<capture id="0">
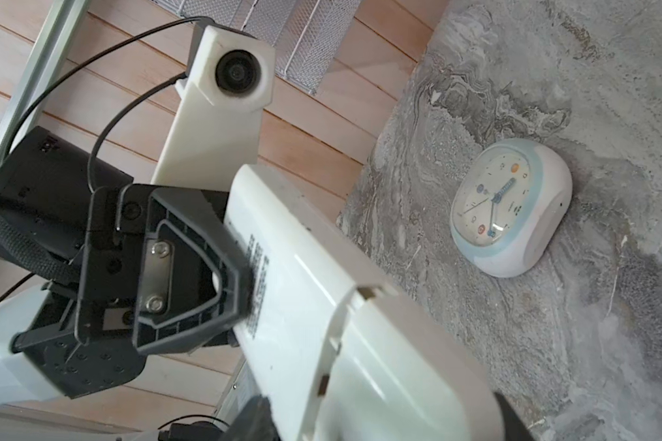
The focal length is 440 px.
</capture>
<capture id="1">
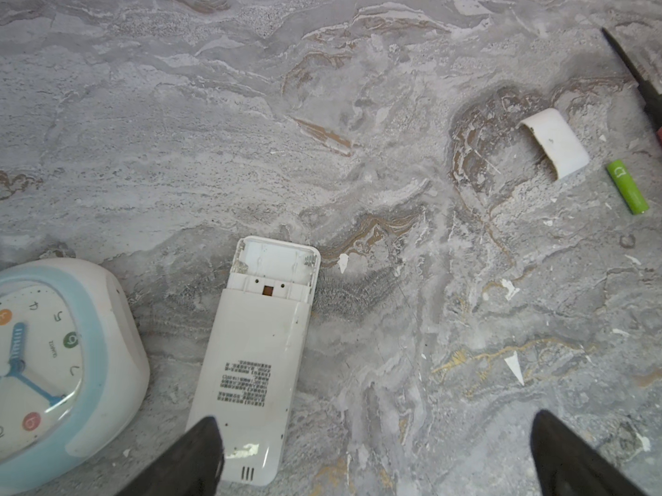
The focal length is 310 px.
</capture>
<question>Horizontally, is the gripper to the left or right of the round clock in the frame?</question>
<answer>Right</answer>
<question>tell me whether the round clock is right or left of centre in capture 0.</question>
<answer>Right</answer>
